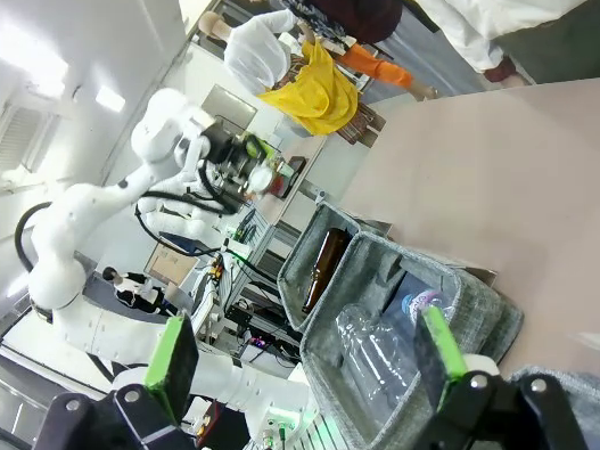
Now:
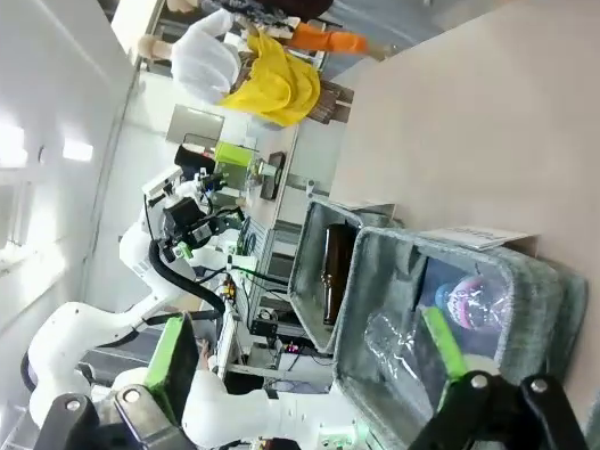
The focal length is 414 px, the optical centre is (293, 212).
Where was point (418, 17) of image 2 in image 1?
[465, 71]
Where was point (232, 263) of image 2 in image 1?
[227, 246]
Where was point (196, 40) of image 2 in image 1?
[255, 31]
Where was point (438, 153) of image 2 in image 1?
[440, 191]
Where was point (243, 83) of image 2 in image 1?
[286, 84]
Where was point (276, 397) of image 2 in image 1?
[239, 365]
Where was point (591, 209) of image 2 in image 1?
[543, 260]
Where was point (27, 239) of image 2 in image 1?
[39, 169]
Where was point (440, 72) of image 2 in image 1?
[461, 125]
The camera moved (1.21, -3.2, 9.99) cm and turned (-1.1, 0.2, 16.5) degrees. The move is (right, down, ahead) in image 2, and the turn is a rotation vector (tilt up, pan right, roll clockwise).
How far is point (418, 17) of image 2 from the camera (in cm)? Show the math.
Match in image 1: (465, 71)
Lens distortion: too large to triangulate
Estimated depth ≈ 182.1 cm
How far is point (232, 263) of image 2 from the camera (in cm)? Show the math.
Match in image 1: (227, 246)
Lens distortion: small
Without the rotation = (227, 246) rotated by (1.1, -0.2, -16.5) degrees = (237, 256)
Parallax in y = 256 - 263 = -7 px, too small to triangulate
Estimated depth ≈ 230.9 cm
